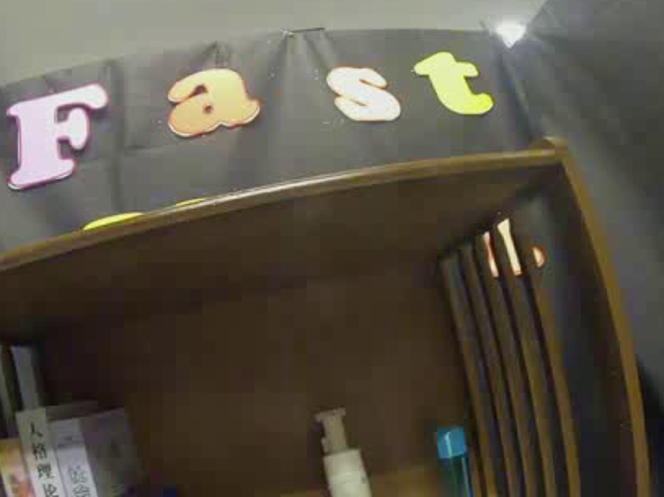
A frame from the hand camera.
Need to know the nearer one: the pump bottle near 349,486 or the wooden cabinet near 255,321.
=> pump bottle
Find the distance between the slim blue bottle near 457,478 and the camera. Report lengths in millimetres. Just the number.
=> 524
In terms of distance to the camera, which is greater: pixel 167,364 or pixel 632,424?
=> pixel 167,364
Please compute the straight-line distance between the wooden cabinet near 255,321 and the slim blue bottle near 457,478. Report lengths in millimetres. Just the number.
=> 325
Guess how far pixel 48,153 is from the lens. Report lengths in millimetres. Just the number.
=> 1201
